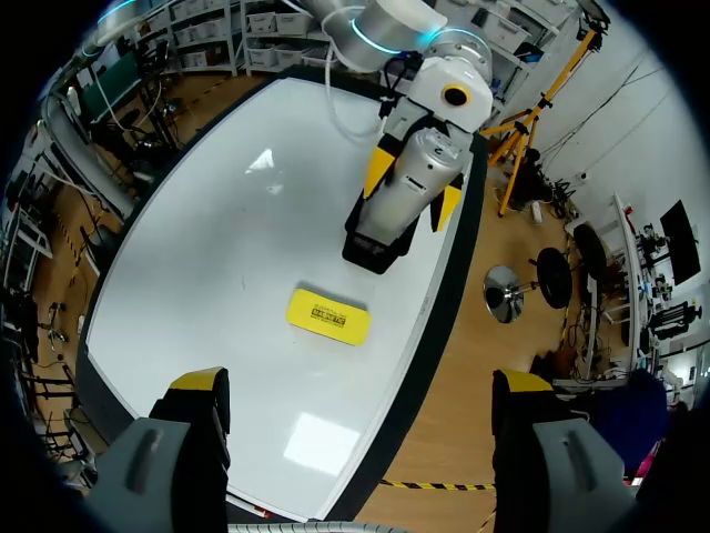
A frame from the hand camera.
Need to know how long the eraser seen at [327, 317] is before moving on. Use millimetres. 111 millimetres end to end.
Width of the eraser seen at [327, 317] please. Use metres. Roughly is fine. I'd estimate 0.05 metres.
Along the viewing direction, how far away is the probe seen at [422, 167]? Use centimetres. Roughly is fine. Estimated at 16 centimetres.
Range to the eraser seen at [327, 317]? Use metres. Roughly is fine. About 0.30 metres from the camera.
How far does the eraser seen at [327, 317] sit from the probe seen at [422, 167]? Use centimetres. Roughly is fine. I get 22 centimetres.
